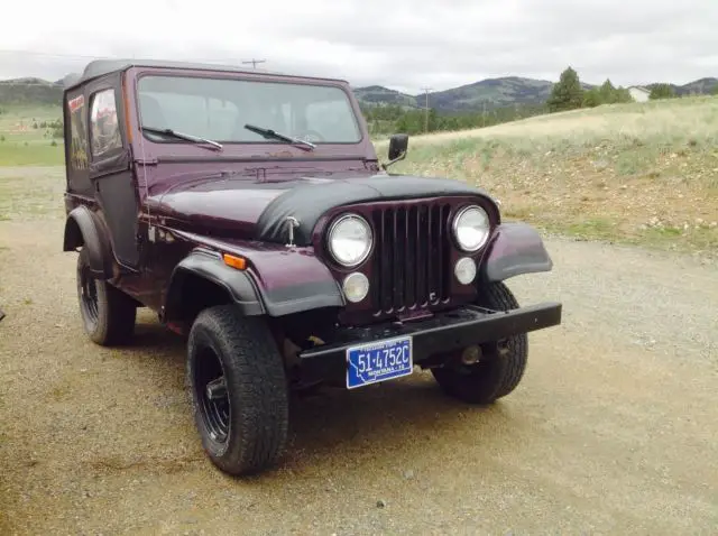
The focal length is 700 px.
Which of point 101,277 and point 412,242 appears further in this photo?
point 101,277

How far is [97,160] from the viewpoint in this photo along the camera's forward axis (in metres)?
4.54

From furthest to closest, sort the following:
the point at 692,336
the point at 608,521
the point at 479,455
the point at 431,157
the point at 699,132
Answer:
the point at 431,157
the point at 699,132
the point at 692,336
the point at 479,455
the point at 608,521

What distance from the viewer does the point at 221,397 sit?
3.23 m

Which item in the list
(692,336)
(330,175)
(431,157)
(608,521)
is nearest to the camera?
(608,521)

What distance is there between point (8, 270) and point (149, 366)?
4.41 metres

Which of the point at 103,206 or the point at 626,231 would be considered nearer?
the point at 103,206

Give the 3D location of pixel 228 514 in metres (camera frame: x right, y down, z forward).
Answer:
(-0.54, 1.01, 2.87)

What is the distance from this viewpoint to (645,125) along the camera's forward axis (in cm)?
1945

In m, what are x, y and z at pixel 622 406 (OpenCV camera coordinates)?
(1.51, 0.79, 3.98)

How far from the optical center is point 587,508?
9.49 ft

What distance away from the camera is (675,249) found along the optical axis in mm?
9258

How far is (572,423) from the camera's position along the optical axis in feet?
12.3

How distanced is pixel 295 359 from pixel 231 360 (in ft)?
1.02

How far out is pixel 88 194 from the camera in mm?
4902

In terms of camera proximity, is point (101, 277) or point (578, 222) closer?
point (101, 277)

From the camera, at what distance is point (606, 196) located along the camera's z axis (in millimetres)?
13547

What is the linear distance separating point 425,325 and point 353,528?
35.8 inches

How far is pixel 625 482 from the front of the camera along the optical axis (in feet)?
10.2

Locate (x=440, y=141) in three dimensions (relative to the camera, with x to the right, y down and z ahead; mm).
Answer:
(3149, -4886, 26938)

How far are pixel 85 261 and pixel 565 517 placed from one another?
3.85m

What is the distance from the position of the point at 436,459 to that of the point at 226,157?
2057 mm

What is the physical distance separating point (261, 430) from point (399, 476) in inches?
27.9
